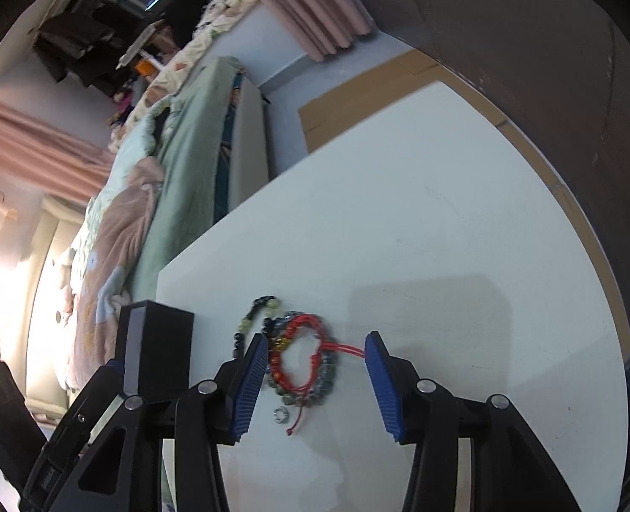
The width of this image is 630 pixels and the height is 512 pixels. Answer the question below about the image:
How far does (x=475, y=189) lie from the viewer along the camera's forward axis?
138 mm

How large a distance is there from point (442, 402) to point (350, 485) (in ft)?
0.37

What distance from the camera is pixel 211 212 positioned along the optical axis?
0.55 metres

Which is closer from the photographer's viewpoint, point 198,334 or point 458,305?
point 458,305

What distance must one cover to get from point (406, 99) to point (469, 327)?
0.650ft

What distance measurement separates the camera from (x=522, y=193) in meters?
0.12

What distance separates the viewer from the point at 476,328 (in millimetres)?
115

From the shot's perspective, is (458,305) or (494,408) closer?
(494,408)

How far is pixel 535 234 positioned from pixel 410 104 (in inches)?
6.02

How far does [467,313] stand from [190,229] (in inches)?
19.33

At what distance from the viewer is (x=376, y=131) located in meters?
0.20

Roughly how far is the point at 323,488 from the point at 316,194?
22.8cm

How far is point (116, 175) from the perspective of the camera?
0.72 meters

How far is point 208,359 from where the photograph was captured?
0.23m

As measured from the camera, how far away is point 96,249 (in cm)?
46.7

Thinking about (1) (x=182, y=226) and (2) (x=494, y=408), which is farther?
(1) (x=182, y=226)

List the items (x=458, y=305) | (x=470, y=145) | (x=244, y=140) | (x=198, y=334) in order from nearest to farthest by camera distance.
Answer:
1. (x=458, y=305)
2. (x=470, y=145)
3. (x=198, y=334)
4. (x=244, y=140)

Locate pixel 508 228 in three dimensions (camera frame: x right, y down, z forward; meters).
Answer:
(0.111, -0.017, 0.119)

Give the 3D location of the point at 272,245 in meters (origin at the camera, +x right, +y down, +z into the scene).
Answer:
(-0.037, -0.010, 0.227)

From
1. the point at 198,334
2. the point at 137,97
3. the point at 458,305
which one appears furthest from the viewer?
the point at 137,97

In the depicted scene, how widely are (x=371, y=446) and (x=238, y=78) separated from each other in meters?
1.52

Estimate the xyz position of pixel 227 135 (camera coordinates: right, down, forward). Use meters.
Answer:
(-0.303, -0.422, 0.805)

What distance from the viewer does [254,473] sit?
0.15 metres
